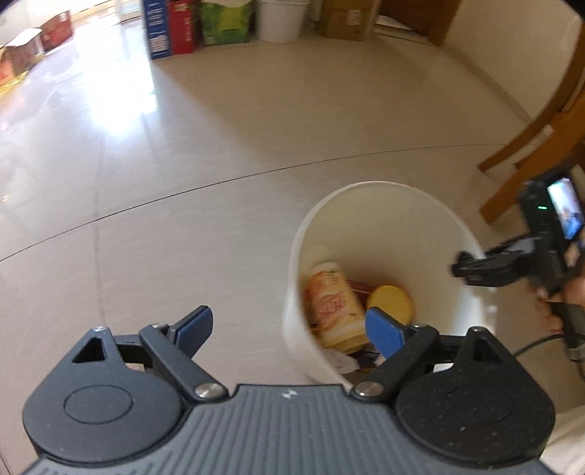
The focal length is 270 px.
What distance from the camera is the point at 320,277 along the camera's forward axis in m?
0.375

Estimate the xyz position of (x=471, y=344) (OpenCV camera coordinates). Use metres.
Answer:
(0.064, 0.034, 0.075)

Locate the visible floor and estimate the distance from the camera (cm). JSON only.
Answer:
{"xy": [183, 164], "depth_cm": 59.3}

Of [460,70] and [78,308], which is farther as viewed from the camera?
[460,70]

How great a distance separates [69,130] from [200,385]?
37.64 inches

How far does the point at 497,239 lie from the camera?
65.8 cm

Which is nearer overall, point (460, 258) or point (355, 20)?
point (460, 258)

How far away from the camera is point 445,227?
11.77 inches

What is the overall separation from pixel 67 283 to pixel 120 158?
1.109ft

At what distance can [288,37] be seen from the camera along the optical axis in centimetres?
101.8

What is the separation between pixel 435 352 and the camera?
85 mm

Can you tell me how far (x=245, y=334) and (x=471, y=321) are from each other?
35.4 cm

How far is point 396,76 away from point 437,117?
292 millimetres

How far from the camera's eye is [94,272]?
450mm

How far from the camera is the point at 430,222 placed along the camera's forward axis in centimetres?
30.8

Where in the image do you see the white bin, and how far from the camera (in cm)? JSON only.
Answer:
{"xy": [384, 227], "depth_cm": 33.7}

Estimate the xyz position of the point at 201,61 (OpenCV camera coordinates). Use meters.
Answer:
(-0.331, -0.704, 0.834)

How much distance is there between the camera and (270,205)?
0.573m

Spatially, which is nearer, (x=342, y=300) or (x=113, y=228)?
(x=342, y=300)
